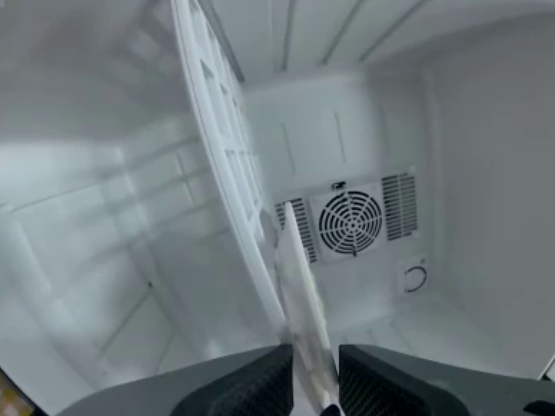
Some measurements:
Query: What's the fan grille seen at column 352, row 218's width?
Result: approximately 8.1 centimeters
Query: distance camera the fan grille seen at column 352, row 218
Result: approximately 25.8 centimeters
